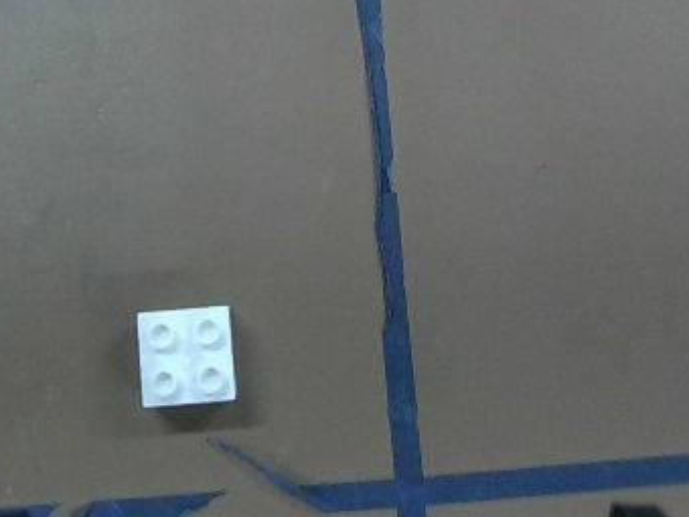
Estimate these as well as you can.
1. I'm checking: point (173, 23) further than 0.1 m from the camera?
yes
